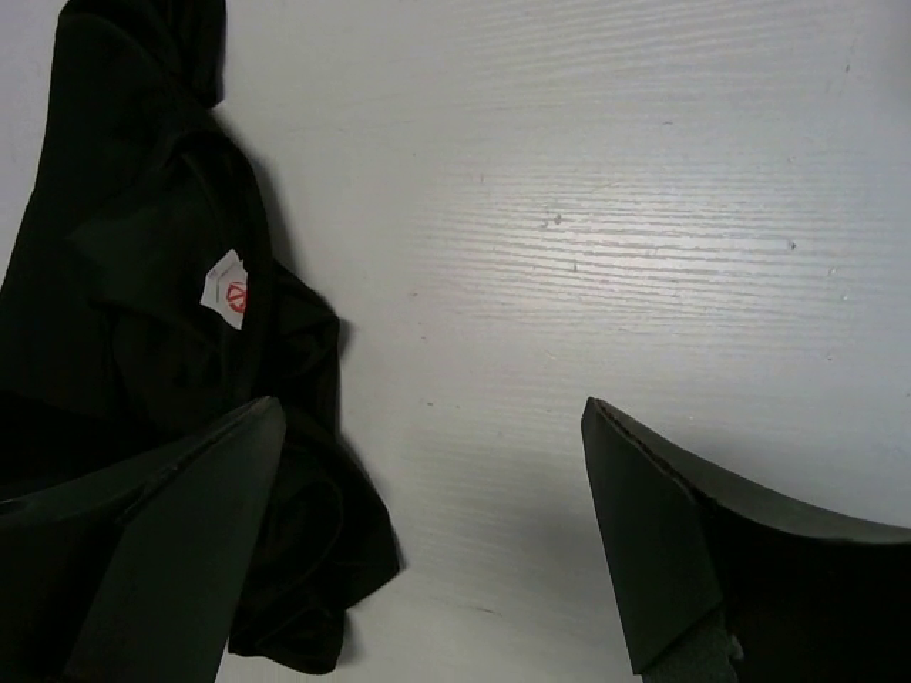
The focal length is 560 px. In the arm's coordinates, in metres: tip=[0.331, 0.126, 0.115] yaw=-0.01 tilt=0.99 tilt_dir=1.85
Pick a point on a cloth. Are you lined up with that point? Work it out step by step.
Cloth: pixel (118, 363)
Where the gripper would land if lowered straight down: (534, 397)
Error right in the picture: about -0.230 m
Error up in the picture: about 0.015 m
Picture right, in the arm's axes = (cos(yaw), sin(yaw)) = (cos(-0.01), sin(-0.01)) = (1.000, -0.010)
Picture up, in the arm's axes = (-sin(yaw), cos(yaw)) = (0.010, 1.000)
Move = error right * picture right + error up * picture up = -0.230 * (1.000, -0.010) + 0.015 * (0.010, 1.000) = (-0.230, 0.017) m
Target = tip + move = (0.331, 0.126) + (-0.230, 0.017) = (0.101, 0.143) m
Length of the move = sqrt((-0.230)^2 + 0.017^2) = 0.231 m
Lined up (within 0.02 m)? 0.231 >= 0.02, so no
